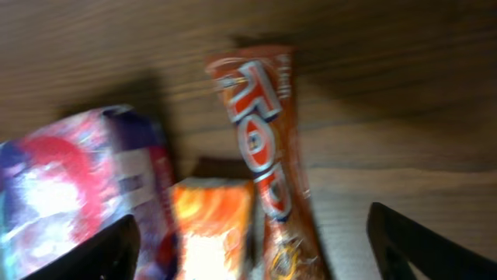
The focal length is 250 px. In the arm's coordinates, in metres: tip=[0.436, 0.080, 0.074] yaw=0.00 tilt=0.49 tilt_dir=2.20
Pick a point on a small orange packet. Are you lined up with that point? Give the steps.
Small orange packet: at (213, 201)
Spot straight below the gripper: (273, 197)
Offset right in the picture ≈ -0.037 m
Offset up in the picture ≈ -0.005 m
Picture right, in the arm's axes = (cos(yaw), sin(yaw)) = (cos(0.00), sin(0.00)) = (1.000, 0.000)
Picture up, in the arm's axes = (-sin(yaw), cos(yaw)) = (0.000, 1.000)
Move = offset right × picture right + offset up × picture up = -0.037 × (1.000, 0.000) + (-0.005) × (0.000, 1.000) = (-0.037, -0.005) m
Target = tip + move = (0.436, 0.080) + (-0.037, -0.005) = (0.399, 0.075) m
Length of the move = √((-0.037)² + (-0.005)²) = 0.037 m
Lined up (within 0.02 m)? 0.037 ≥ 0.02, so no
